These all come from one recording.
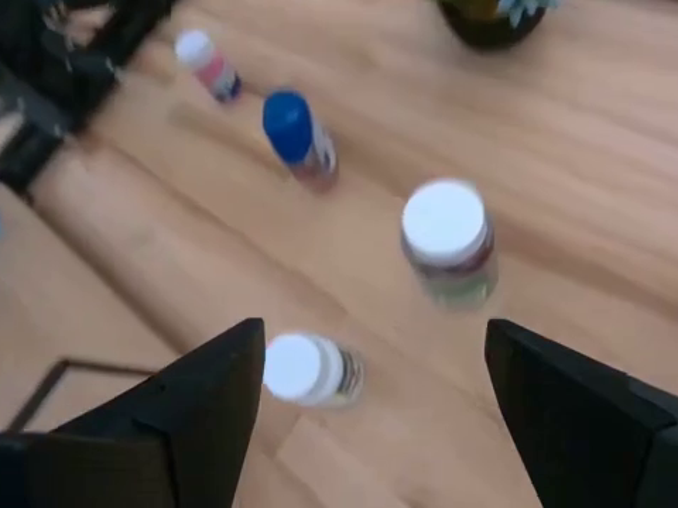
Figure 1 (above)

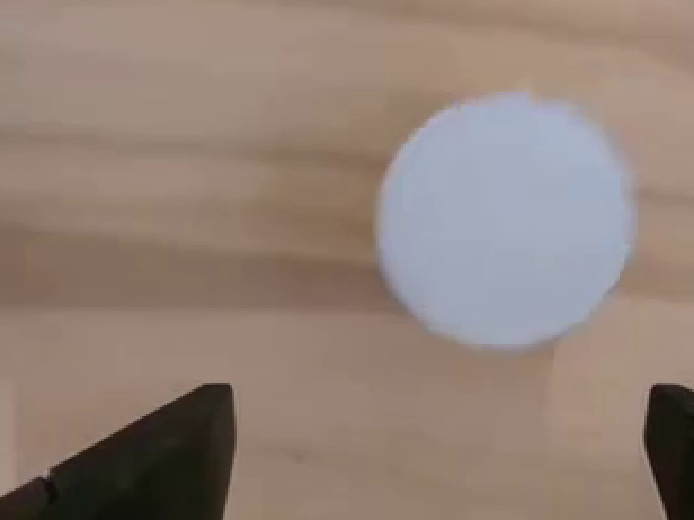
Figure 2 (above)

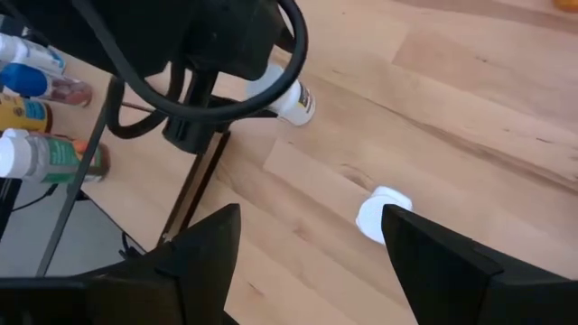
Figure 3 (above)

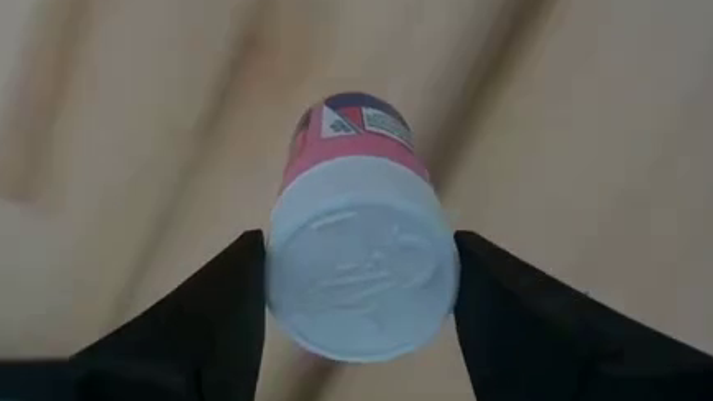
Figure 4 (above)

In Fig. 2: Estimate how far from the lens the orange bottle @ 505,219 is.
0.129m
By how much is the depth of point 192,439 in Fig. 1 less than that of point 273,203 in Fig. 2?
0.134m
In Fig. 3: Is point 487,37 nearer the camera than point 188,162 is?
Yes
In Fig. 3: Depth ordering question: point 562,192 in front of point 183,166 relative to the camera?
Yes
